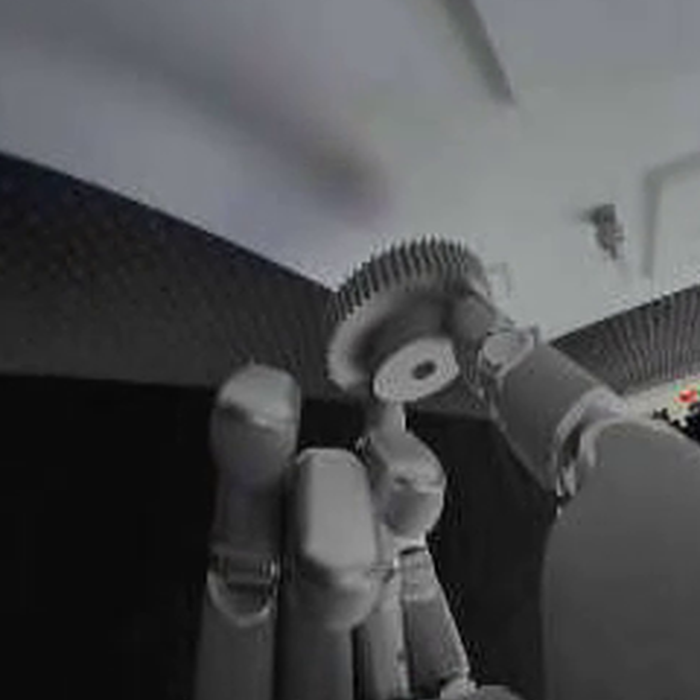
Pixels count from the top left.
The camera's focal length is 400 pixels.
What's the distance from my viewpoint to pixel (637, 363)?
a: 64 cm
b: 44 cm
b
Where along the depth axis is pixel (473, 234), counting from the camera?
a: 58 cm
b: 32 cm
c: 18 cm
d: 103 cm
c
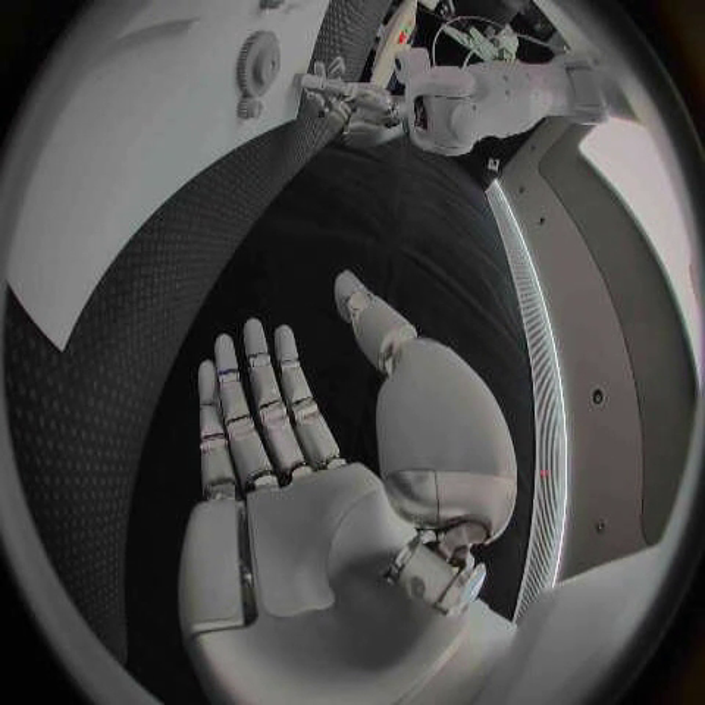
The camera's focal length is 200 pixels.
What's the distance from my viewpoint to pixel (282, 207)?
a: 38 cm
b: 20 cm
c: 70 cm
c
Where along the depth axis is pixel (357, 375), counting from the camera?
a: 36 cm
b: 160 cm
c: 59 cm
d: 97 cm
c
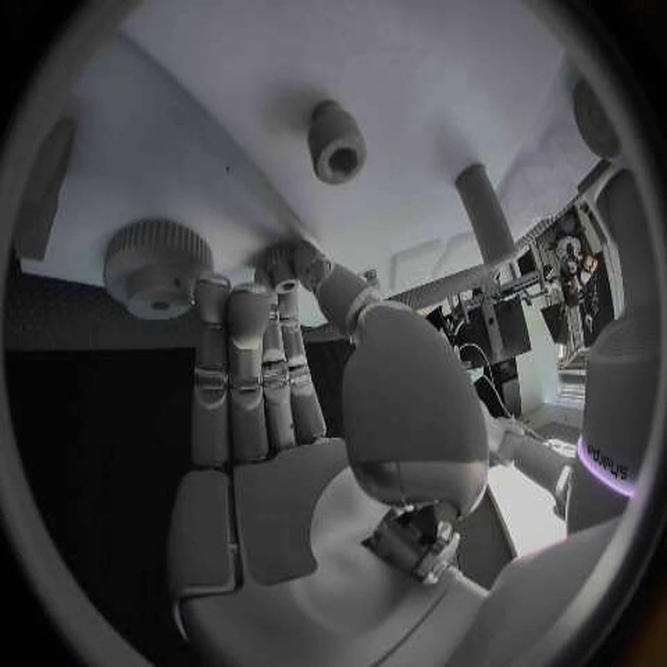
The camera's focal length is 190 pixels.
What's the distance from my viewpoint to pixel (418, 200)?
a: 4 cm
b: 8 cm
b
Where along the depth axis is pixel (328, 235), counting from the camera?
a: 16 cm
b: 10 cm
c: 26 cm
b
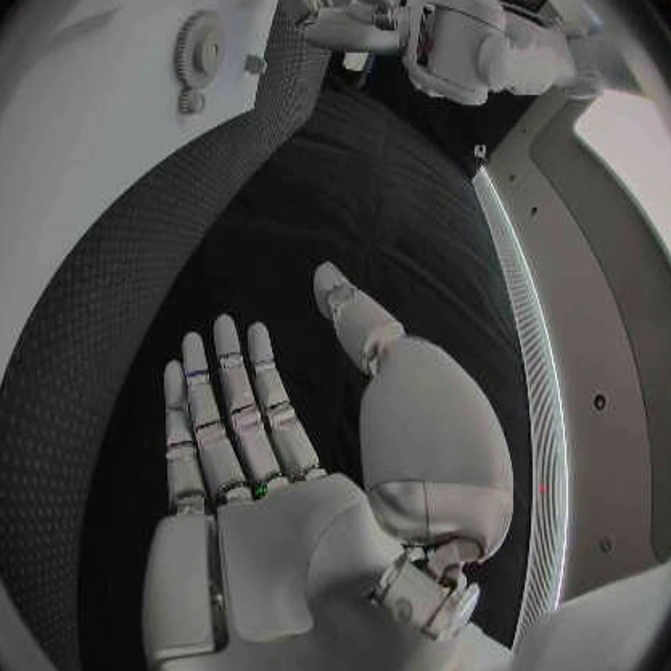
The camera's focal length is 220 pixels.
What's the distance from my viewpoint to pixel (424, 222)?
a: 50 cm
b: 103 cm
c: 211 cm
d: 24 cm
b
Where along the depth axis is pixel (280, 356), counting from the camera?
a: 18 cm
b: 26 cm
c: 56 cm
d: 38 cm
c
